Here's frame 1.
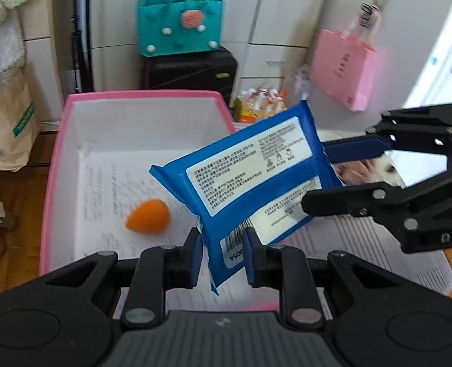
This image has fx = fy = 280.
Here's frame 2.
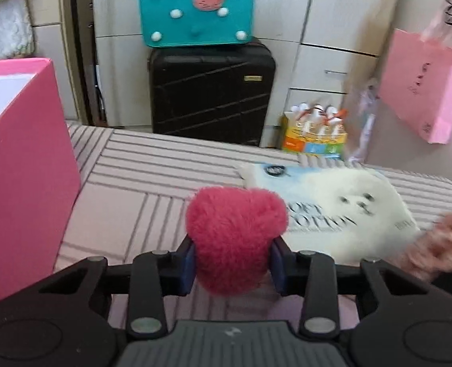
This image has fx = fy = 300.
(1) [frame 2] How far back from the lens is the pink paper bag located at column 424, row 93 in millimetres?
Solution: 654 mm.
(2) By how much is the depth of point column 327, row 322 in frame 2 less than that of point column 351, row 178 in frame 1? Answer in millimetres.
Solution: 351 mm.
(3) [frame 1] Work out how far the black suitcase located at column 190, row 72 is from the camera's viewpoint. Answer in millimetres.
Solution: 932 mm.
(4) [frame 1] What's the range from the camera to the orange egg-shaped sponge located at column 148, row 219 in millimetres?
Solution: 315 mm.
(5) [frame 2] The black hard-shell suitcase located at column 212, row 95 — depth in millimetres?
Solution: 787 mm.
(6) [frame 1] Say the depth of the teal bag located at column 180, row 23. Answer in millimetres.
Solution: 816 mm.
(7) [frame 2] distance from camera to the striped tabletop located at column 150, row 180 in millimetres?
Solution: 235 mm.
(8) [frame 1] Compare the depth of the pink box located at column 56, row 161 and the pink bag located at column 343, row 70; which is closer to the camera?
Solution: The pink box.
